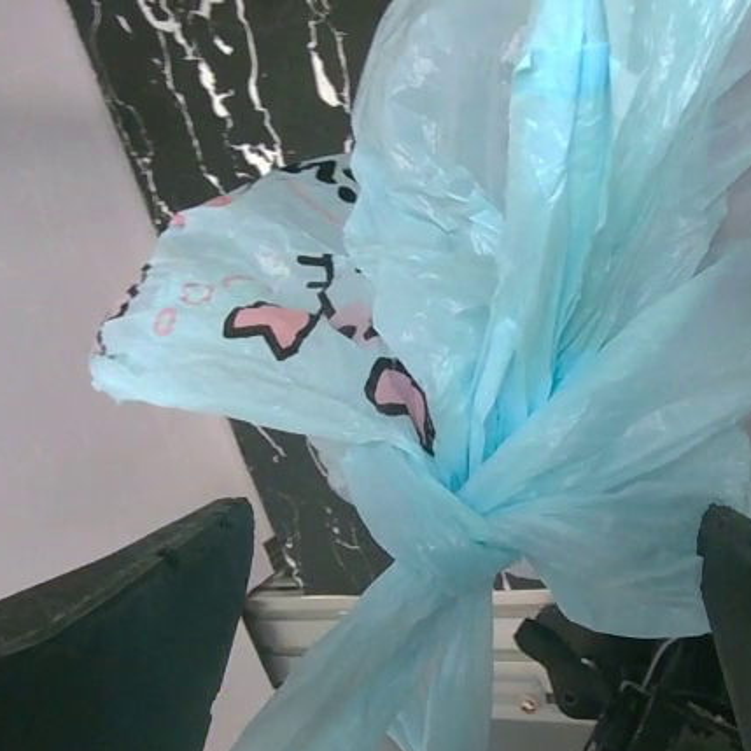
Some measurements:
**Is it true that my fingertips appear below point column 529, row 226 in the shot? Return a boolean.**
True.

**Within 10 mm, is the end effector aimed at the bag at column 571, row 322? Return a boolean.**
False

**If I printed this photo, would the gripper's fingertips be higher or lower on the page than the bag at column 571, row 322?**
In the photo, the gripper's fingertips appear lower than the bag at column 571, row 322.

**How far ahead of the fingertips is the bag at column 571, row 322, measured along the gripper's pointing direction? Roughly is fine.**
The bag at column 571, row 322: 32 mm.

